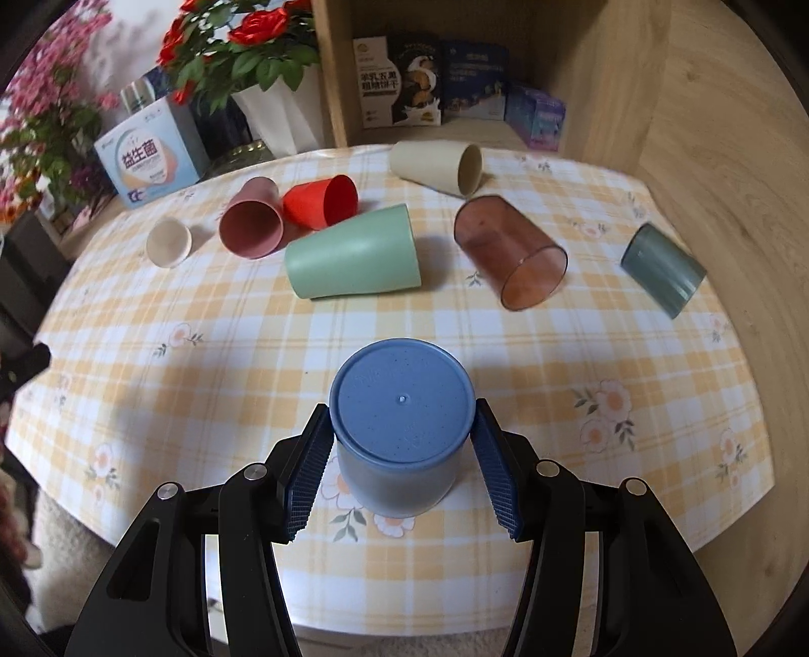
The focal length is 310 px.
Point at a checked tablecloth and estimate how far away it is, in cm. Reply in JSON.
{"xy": [203, 363], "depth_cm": 24.3}
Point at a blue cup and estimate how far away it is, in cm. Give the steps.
Location: (402, 430)
Endpoints: (337, 441), (474, 417)
Size in pixels = √((474 − 337)² + (441 − 417)²) = 139 px
Real size ≈ 4.7 cm
Depth = focal length × real size ÷ size in pixels = 310 × 4.7 ÷ 139 = 10.5 cm
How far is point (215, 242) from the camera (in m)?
0.34
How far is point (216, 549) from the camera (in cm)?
15.7
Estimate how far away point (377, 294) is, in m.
0.27
